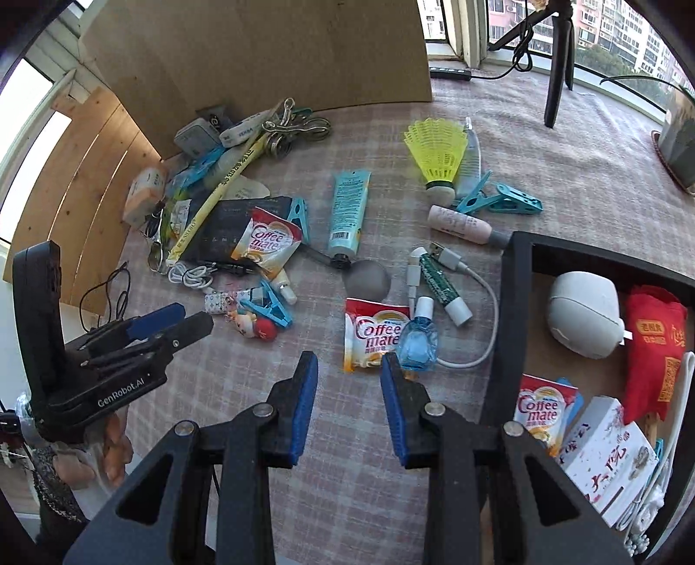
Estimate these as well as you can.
Is it the case that the spot at pixel [565, 243] lies farther from the camera than the spot at pixel [465, 443]?
A. Yes B. No
A
Guess how far the spot at pixel [261, 133] is from the lens.
A. 51.2 cm B. 29.3 cm
B
I want to know how far the spot at pixel [358, 314] is from the camera.
A. 14.2 cm B. 21.1 cm
B
Quick check: how far is the spot at pixel [565, 243] from the spot at pixel [217, 170]?
A. 39.2 cm B. 109.1 cm C. 65.4 cm D. 182.0 cm
A
need distance the spot at pixel [468, 283] to the spot at pixel [358, 314]
A. 4.3 cm B. 9.4 cm
B
How far is the spot at pixel [346, 183] to the spot at pixel [261, 133]?
A. 15.1 cm B. 23.4 cm
A
Give me the depth of the spot at pixel [217, 170].
A. 21.5 cm B. 15.2 cm C. 30.5 cm
C
